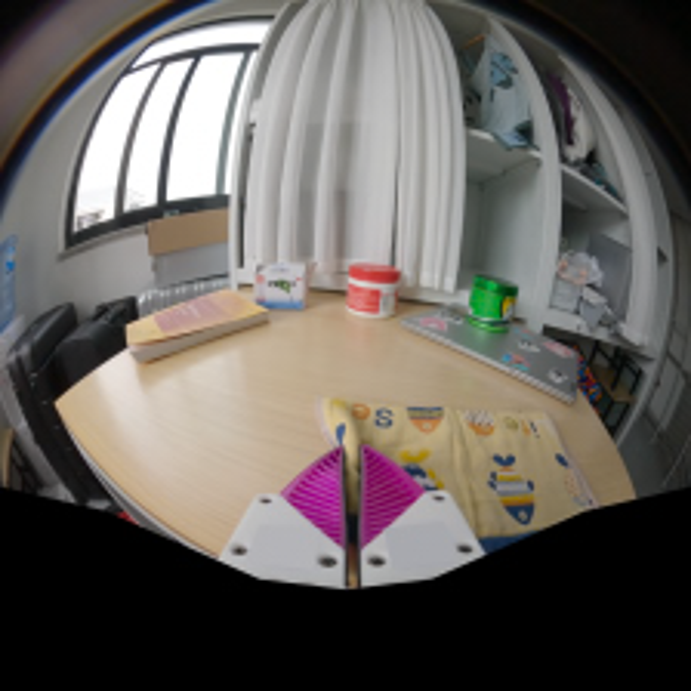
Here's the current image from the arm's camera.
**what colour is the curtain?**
the curtain is white.

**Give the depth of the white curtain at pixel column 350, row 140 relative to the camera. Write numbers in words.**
Forty-seven centimetres.

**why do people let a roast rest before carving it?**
resting lets the juices settle back into the meat so it stays moist when you cut it.

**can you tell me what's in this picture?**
a gripper is over a light wooden table with a patterned cloth, a laptop with stickers, a thick book and a few small containers on it, with a curtain, shelves and a window behind.

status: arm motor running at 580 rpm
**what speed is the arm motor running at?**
the arm motor is running at 580 rpm.

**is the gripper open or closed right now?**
it looks closed

